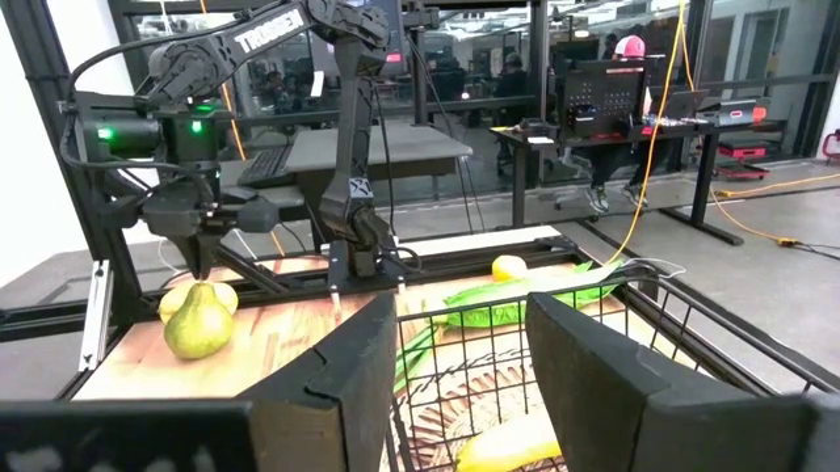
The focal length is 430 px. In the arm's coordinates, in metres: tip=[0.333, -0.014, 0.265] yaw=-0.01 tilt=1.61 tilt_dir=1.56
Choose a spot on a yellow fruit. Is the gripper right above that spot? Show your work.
Yellow fruit: pixel (517, 443)
Where the gripper would land: below the image
Gap right in the image ≈ 0.052 m
Gap up in the image ≈ 0.183 m
Image right, in the arm's axes = (cos(yaw), sin(yaw)) = (cos(-0.01), sin(-0.01)) = (1.000, -0.010)
Image up, in the arm's axes = (-sin(yaw), cos(yaw)) = (0.010, 1.000)
Move = gap right × image right + gap up × image up = 0.052 × (1.000, -0.010) + 0.183 × (0.010, 1.000) = (0.054, 0.182) m
Goal = tip + move = (0.333, -0.014) + (0.054, 0.182) = (0.387, 0.168) m
Distance to move = √(0.054² + 0.182²) = 0.190 m
Lined up (within 0.02 m)? 0.190 ≥ 0.02, so no
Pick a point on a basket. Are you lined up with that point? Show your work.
Basket: pixel (470, 388)
Where the gripper would land: below the image
Gap right in the image ≈ 0.022 m
Gap up in the image ≈ 0.287 m
Image right, in the arm's axes = (cos(yaw), sin(yaw)) = (cos(-0.01), sin(-0.01)) = (1.000, -0.010)
Image up, in the arm's axes = (-sin(yaw), cos(yaw)) = (0.010, 1.000)
Move = gap right × image right + gap up × image up = 0.022 × (1.000, -0.010) + 0.287 × (0.010, 1.000) = (0.025, 0.287) m
Goal = tip + move = (0.333, -0.014) + (0.025, 0.287) = (0.358, 0.273) m
Distance to move = √(0.025² + 0.287²) = 0.288 m
Lined up (within 0.02 m)? 0.288 ≥ 0.02, so no
